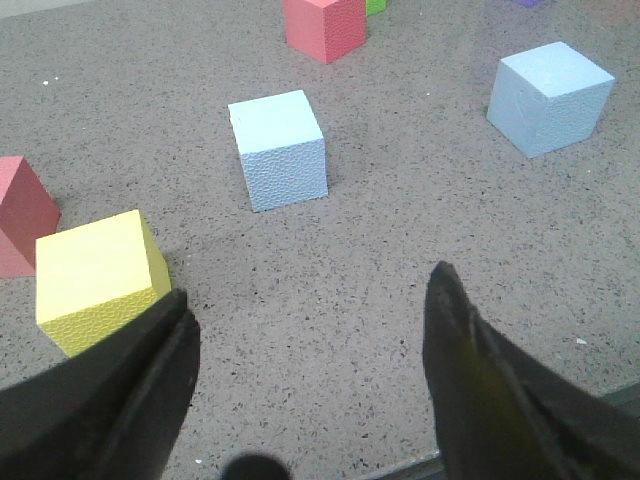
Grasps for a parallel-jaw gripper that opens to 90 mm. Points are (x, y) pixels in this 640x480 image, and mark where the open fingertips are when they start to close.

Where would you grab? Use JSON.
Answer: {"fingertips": [[226, 163], [329, 141]]}

